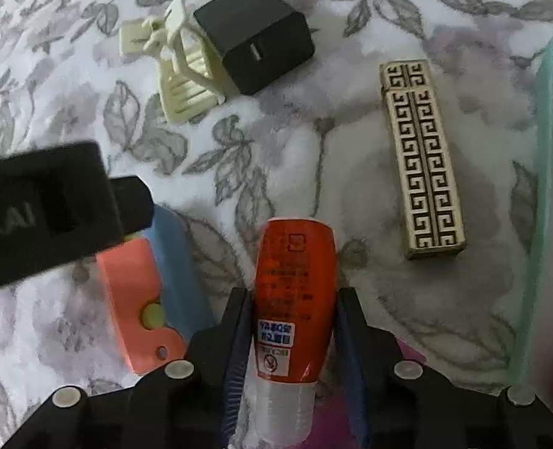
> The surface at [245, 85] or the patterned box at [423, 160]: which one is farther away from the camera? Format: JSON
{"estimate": "surface at [245, 85]"}
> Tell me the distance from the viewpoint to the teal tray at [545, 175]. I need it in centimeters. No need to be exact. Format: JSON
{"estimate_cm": 10}
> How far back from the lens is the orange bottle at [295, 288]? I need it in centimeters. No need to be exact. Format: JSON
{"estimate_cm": 11}
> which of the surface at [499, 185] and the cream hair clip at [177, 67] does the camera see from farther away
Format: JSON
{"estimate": "cream hair clip at [177, 67]"}
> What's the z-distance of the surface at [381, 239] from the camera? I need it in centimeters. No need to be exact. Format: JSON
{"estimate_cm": 14}
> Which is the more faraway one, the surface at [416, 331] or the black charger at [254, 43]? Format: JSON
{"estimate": "black charger at [254, 43]"}
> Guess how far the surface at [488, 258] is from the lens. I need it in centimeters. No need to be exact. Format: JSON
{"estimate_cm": 13}
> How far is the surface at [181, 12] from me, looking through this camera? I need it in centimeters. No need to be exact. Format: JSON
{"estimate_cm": 14}
